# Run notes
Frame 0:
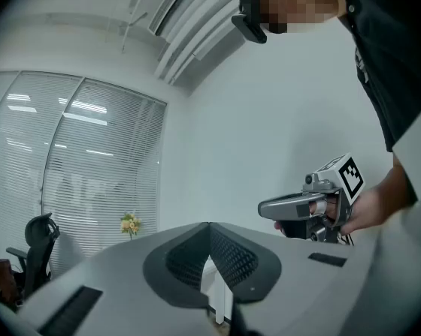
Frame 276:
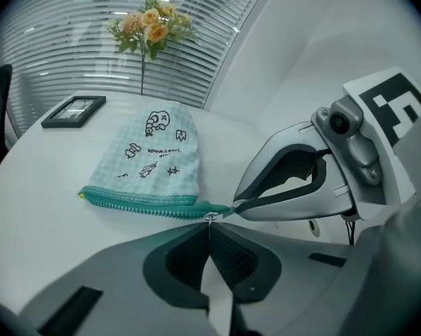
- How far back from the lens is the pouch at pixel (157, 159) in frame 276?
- 0.153 m
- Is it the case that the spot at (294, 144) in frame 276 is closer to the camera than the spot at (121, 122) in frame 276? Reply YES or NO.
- YES
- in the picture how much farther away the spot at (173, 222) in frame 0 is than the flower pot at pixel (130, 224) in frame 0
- 0.357 m
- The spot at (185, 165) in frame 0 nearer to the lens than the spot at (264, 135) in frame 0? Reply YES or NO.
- NO
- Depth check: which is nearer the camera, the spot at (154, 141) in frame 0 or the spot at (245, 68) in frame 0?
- The spot at (245, 68) in frame 0
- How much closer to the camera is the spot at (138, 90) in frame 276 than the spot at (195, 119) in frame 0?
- 1.039 m
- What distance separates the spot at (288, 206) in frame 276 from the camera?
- 0.075 m
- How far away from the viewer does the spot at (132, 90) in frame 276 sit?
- 0.318 m
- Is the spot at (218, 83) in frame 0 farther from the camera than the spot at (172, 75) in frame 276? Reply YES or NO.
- YES
